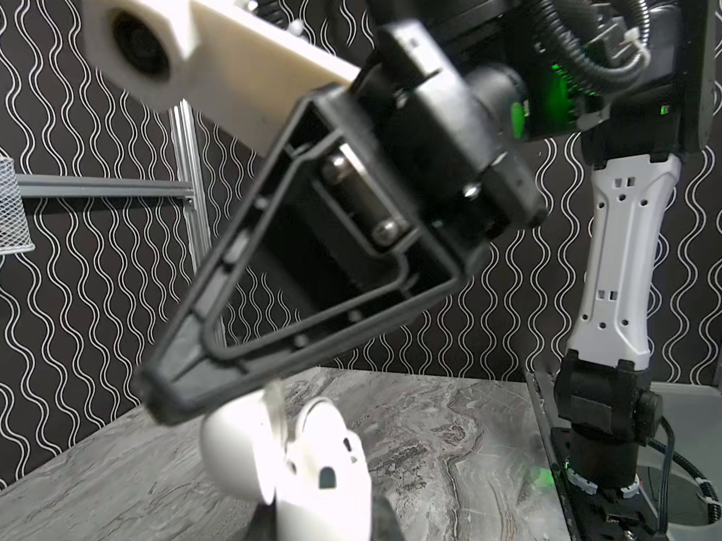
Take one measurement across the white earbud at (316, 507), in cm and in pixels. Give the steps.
Real span ≈ 1.9 cm
Endpoints: (276, 507), (370, 507)
Span in pixels = 370 - 276 = 94 px
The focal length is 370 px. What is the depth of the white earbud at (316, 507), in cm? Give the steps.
Distance from the camera = focal length × real span / span in pixels = 370 × 1.9 / 94 = 7.5 cm
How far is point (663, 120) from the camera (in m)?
0.33
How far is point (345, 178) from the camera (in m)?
0.10
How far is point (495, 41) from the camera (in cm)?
16.5
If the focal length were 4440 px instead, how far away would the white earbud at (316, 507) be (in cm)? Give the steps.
Distance from the camera = focal length × real span / span in pixels = 4440 × 1.9 / 94 = 89.7 cm
